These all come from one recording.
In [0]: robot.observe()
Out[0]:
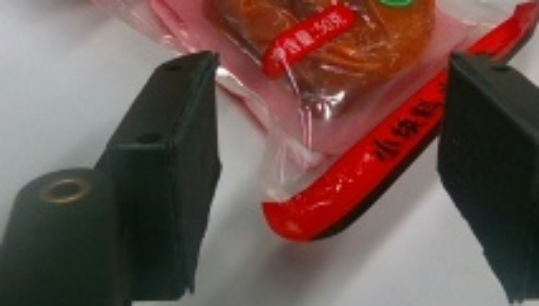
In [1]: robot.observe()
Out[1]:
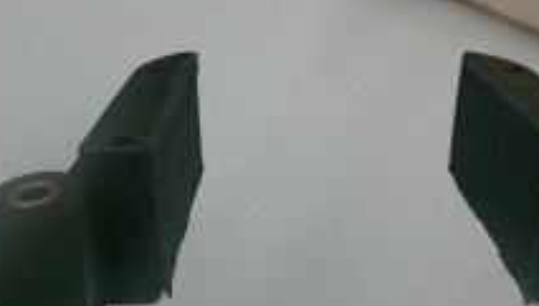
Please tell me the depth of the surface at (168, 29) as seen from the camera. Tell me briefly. The camera is 12.2 inches from the surface at (168, 29).
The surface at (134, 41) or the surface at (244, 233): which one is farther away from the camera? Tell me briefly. The surface at (134, 41) is further away.
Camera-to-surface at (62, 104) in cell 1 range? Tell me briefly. It's 10.6 inches away.
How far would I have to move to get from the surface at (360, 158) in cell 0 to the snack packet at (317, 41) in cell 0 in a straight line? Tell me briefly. Approximately 1.2 inches.
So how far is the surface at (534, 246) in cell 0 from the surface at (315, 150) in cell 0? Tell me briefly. They're about 2.1 inches apart.
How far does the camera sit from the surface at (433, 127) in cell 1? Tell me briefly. Looks like 10.2 inches.
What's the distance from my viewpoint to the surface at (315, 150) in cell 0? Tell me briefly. It's roughly 4.8 inches from the lens.
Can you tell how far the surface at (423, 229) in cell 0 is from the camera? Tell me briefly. About 5.3 inches from the camera.
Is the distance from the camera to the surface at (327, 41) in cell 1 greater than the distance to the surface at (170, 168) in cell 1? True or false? True
